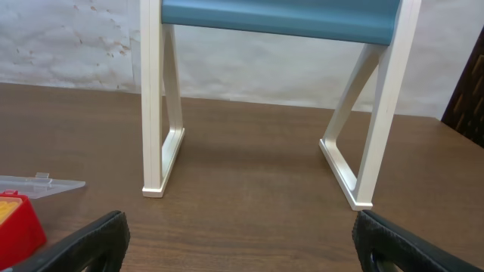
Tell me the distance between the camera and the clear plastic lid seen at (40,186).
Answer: 32.0 cm.
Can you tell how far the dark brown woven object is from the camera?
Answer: 70.0 cm.
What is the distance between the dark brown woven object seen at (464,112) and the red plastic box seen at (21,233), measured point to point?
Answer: 97.9 cm.
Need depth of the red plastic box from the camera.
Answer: 22.9 cm.
